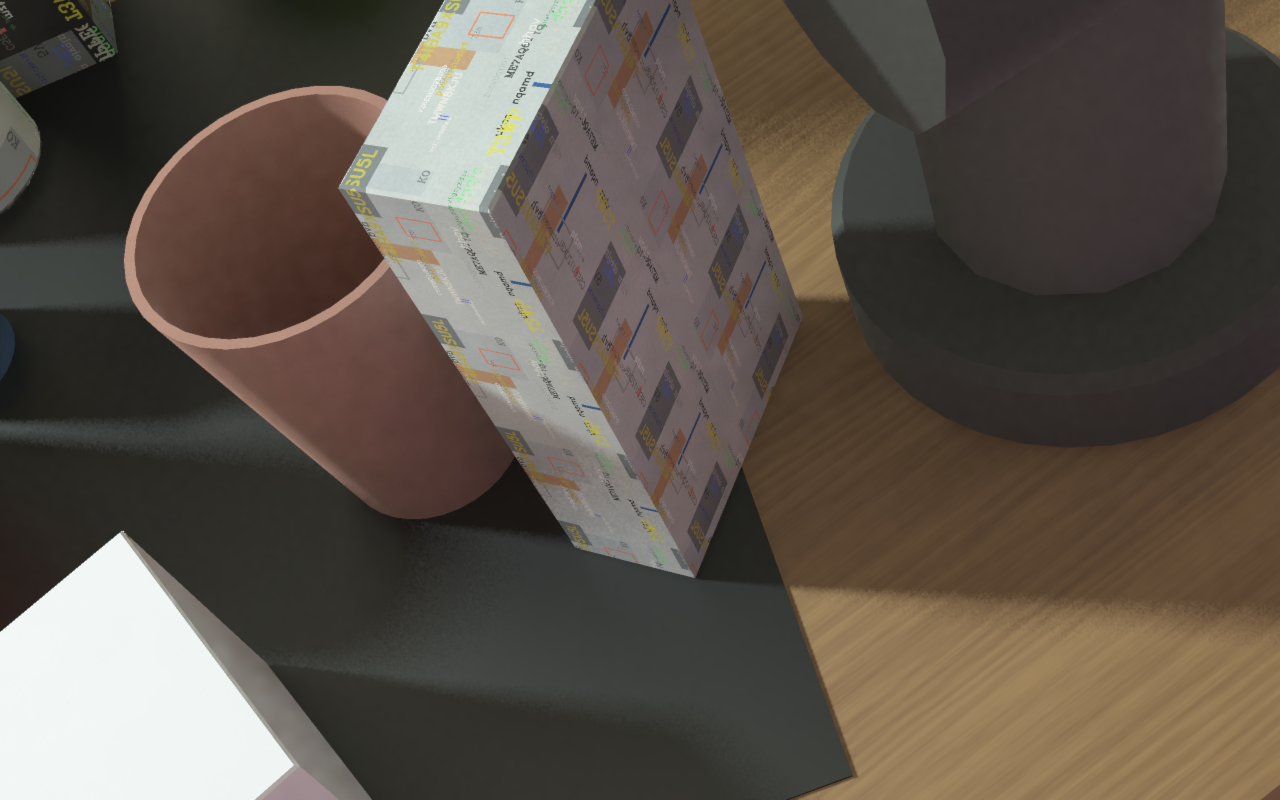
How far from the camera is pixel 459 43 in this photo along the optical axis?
396 millimetres

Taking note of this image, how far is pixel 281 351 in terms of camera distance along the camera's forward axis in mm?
445

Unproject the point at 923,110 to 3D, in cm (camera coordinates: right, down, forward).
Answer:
(6.1, -6.3, 38.7)

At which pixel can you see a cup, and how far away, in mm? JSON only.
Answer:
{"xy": [282, 263], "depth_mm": 524}

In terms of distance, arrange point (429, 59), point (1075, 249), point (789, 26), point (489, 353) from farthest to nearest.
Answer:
1. point (789, 26)
2. point (1075, 249)
3. point (489, 353)
4. point (429, 59)

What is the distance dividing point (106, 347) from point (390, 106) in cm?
26.3

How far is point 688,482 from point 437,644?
0.299 feet

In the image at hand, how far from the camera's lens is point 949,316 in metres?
0.485

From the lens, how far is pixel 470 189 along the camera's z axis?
1.220 ft

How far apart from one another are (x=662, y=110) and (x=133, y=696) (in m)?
0.190

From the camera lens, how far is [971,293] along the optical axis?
0.487 metres

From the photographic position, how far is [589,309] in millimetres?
415

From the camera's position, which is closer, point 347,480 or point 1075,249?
point 1075,249

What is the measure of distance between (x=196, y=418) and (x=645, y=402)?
0.658 ft

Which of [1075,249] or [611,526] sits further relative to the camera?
[611,526]

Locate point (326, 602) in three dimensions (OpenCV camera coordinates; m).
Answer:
(-0.094, 0.061, 0.534)

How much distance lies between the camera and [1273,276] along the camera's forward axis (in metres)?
0.464

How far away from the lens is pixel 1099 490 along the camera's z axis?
0.484 m
